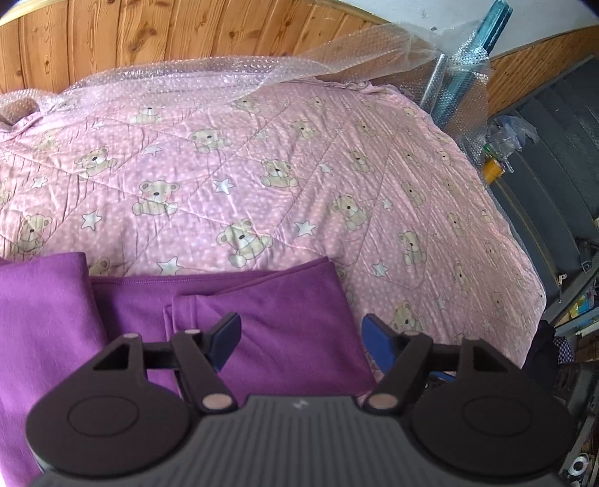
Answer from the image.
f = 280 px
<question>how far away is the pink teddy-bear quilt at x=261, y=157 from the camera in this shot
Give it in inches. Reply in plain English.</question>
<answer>In camera coordinates, the pink teddy-bear quilt at x=261, y=157 has a depth of 15.7in.</answer>
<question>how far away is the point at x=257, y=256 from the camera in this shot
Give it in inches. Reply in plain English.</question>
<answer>In camera coordinates, the point at x=257, y=256 has a depth of 12.4in.</answer>
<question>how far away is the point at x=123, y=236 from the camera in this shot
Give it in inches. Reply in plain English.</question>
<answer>In camera coordinates, the point at x=123, y=236 has a depth of 10.5in.</answer>
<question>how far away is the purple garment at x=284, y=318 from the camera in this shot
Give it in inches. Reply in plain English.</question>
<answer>In camera coordinates, the purple garment at x=284, y=318 has a depth of 10.8in.</answer>
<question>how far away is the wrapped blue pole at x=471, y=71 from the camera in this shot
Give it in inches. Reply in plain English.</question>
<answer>In camera coordinates, the wrapped blue pole at x=471, y=71 has a depth of 25.7in.</answer>
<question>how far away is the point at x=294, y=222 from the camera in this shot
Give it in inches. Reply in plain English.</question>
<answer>In camera coordinates, the point at x=294, y=222 has a depth of 14.2in.</answer>
